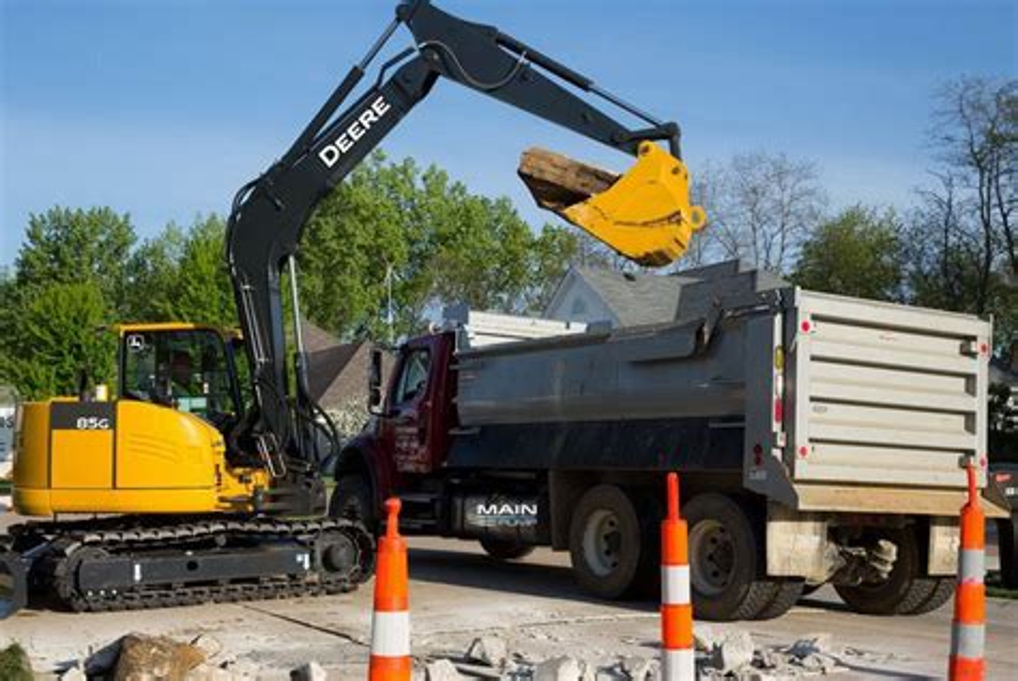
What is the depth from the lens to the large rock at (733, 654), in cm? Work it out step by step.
Edge pixels: (712, 651), (754, 651)
Actual size parallel to the image plane ≈ 25.6 cm
Apparent size = 754 - 712 = 42 px
Focal length ≈ 1360 px
Depth = focal length · actual size / apparent size = 1360 · 25.6 / 42 = 829.0 cm
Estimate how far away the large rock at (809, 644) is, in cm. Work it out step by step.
Edge pixels: (787, 650), (830, 642)
Actual size parallel to the image plane ≈ 28.7 cm
Apparent size = √((830 - 787)² + (650 - 642)²) = 44 px
Depth = focal length · actual size / apparent size = 1360 · 28.7 / 44 = 887.1 cm
